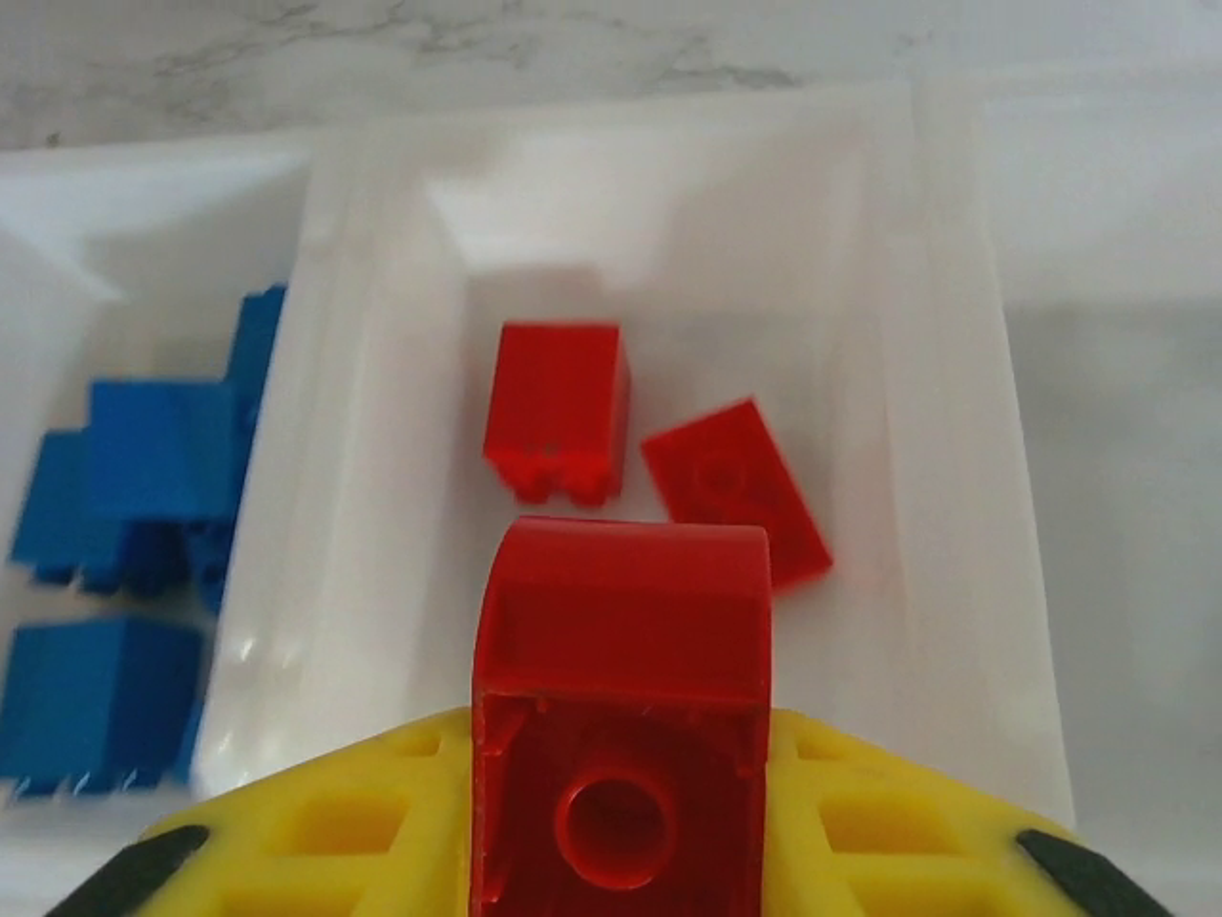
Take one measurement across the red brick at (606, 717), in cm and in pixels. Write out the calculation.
True size ≈ 3.0 cm
Edge pixels: (472, 717), (768, 719)
Size in the image = √((768 - 472)² + (719 - 717)²) = 296 px
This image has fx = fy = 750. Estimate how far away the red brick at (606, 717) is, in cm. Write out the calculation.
Depth = focal length · true size / size in the image = 750 · 3.0 / 296 = 7.6 cm
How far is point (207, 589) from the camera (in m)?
0.200
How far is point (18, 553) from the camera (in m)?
0.199
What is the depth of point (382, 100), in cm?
28.0
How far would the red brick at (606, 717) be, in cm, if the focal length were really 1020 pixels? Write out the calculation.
Depth = focal length · true size / size in the image = 1020 · 3.0 / 296 = 10.3 cm
